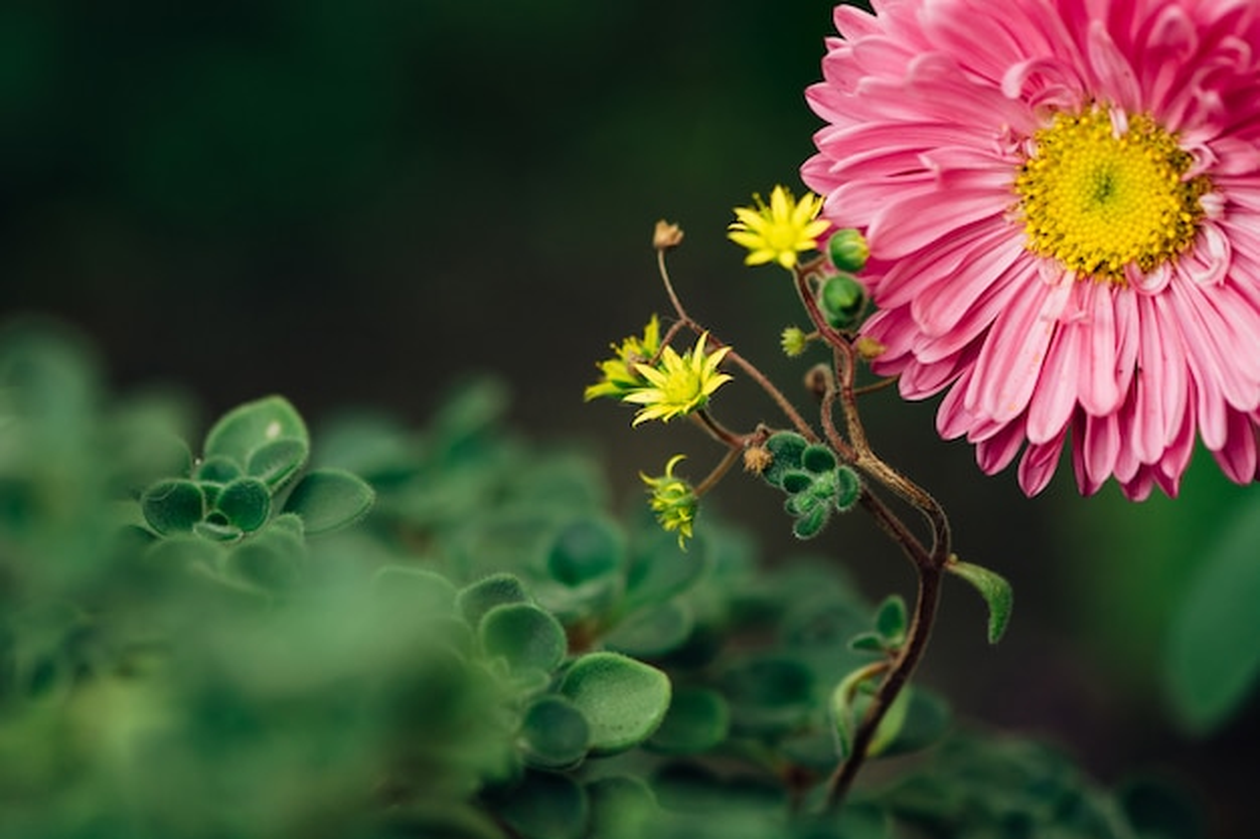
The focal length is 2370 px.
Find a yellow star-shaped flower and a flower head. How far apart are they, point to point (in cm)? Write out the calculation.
Yellow star-shaped flower: at (779, 228), depth ≈ 23.3 cm
Flower head: at (677, 383), depth ≈ 23.7 cm
Gap in the image plane ≈ 1.8 cm
Depth gap = 23.7 - 23.3 = 0.4 cm
Total distance = √(gap in the image plane² + depth gap²) = √(1.8² + 0.4²) = 1.8 cm
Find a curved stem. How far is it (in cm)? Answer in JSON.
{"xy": [888, 685], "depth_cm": 25.3}
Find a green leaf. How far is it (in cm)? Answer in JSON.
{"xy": [616, 699], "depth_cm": 23.8}
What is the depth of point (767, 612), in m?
0.303
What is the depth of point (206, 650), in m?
0.192
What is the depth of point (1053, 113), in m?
0.256
